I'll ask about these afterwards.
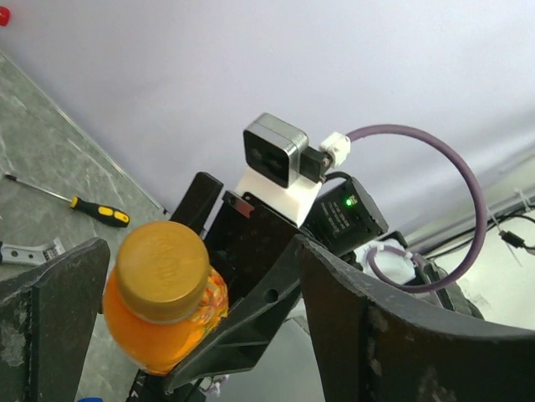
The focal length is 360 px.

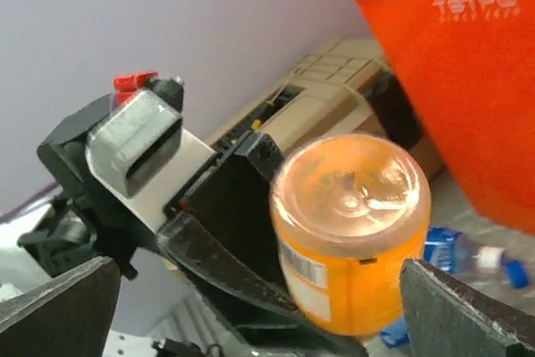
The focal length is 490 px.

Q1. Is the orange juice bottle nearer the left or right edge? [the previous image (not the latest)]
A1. Left.

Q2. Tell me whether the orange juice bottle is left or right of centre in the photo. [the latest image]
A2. Right.

